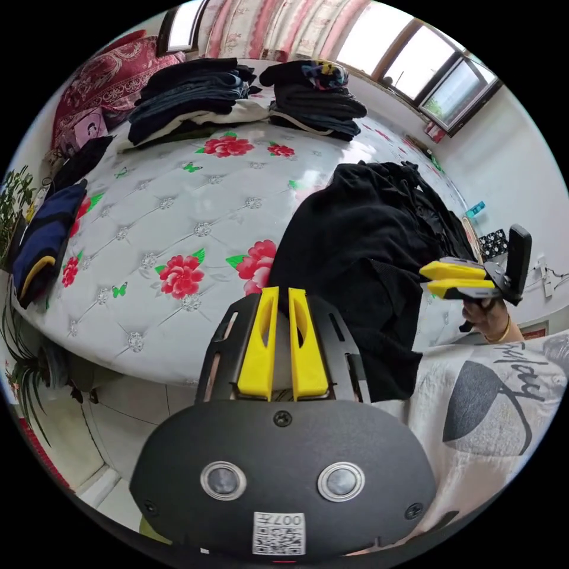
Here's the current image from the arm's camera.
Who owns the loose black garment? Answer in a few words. Can't tell from the photo.
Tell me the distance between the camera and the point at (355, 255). ~31.5 centimeters
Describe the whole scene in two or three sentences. A gripper with yellow fingers faces a surface with a shiny white cover printed with red flowers and green butterflies. A loose black garment lies on it, with two stacks of folded dark clothes toward the back and more folded clothing at the left edge. Behind it are patterned curtains and windows, and a hand on the right holds a second yellow-fingered gripper.
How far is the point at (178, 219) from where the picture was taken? ~26.4 centimeters
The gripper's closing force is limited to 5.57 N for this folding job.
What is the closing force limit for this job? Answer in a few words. 5.57 N
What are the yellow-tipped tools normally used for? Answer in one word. Gripping
